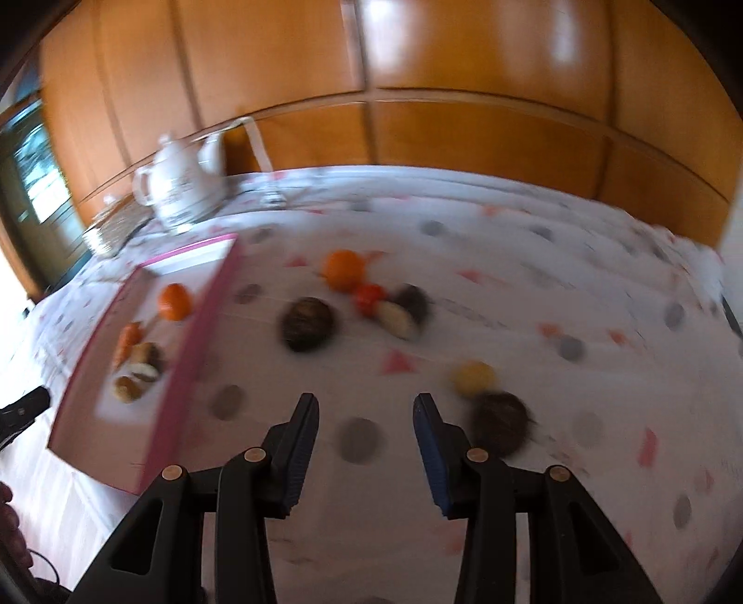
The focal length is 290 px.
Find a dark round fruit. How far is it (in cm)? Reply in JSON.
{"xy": [502, 421], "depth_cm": 14.7}
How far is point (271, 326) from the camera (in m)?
0.243
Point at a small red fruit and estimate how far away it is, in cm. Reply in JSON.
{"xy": [370, 298], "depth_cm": 22.6}
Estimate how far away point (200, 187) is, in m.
0.407
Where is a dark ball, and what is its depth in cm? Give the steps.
Pixel: (308, 330)
Endpoints: (279, 324), (337, 324)
Apparent size = 337 - 279 = 58 px
Physical size: about 4.6 cm
Distance from the camera = focal length * physical size / apparent size = 290 * 4.6 / 58 = 23.0 cm
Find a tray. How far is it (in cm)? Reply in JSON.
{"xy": [186, 353], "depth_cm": 19.9}
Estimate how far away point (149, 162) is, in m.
0.534
